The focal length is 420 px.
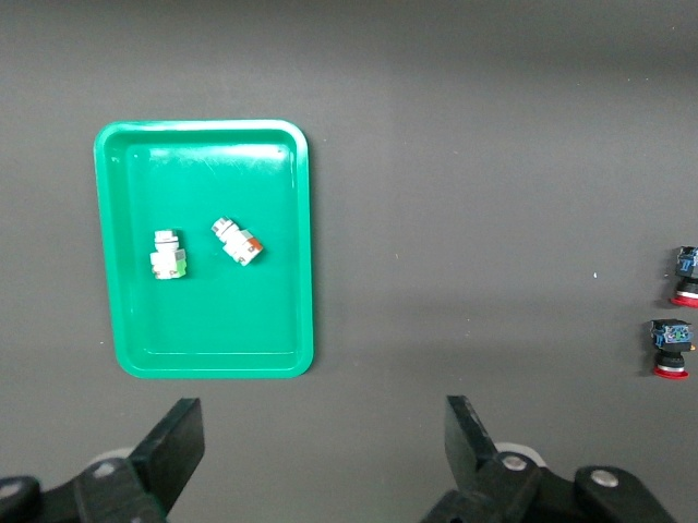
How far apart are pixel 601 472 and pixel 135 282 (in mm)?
589

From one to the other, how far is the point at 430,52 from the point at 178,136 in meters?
0.333

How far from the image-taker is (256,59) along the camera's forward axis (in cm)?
52.4

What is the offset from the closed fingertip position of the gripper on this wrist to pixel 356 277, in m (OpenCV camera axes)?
(0.015, -0.047, 0.405)

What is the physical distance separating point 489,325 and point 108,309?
1.722 feet

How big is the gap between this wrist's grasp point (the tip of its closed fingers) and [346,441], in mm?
486

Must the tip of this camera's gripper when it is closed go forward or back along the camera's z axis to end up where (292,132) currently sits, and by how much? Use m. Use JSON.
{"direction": "forward", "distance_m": 0.347}

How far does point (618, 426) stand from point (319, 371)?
17.26 inches

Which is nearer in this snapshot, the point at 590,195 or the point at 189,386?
the point at 590,195

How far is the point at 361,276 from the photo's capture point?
0.569 metres

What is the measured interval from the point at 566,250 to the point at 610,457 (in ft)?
1.042

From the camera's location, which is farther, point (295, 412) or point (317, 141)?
point (295, 412)

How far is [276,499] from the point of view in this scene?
62.7 centimetres

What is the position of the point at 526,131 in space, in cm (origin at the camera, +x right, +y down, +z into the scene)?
(22.2, -17.2, 53.6)

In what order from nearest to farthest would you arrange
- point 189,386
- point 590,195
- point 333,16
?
point 333,16 < point 590,195 < point 189,386

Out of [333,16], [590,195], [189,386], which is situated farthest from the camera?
[189,386]

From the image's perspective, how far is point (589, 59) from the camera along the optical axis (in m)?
0.521

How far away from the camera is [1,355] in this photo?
23.30 inches

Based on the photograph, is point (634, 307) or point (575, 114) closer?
point (575, 114)

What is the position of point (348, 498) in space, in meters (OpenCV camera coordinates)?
(-0.006, 0.347, 0.626)

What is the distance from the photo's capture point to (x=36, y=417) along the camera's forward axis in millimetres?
607

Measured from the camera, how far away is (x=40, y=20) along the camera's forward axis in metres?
0.518

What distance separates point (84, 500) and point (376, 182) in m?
0.490

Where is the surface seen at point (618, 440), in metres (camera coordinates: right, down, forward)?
(0.386, 0.253, 0.606)

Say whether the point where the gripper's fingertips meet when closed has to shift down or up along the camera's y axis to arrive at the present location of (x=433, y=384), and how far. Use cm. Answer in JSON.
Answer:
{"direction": "down", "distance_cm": 10.4}

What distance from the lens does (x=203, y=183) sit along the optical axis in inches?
21.64

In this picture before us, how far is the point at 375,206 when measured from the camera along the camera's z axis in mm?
553
